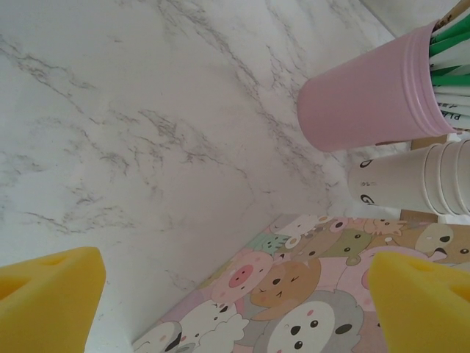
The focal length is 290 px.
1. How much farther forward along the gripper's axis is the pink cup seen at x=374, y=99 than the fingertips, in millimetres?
223 mm forward.
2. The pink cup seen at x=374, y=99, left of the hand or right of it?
right
